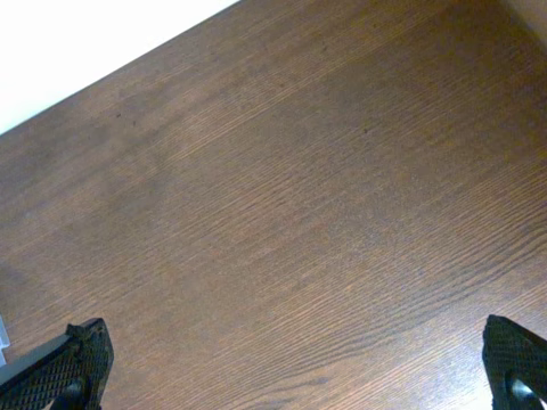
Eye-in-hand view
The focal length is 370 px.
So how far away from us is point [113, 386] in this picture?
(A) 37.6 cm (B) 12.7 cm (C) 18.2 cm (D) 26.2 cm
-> A
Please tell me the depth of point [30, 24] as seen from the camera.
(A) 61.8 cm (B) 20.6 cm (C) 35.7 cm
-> C
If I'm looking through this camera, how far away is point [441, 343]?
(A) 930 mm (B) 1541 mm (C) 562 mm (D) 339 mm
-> D
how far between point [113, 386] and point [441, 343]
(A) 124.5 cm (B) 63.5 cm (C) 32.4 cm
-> C
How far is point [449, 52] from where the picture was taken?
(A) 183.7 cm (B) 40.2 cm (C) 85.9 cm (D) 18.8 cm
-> B
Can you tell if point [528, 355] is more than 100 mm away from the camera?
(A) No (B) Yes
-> A
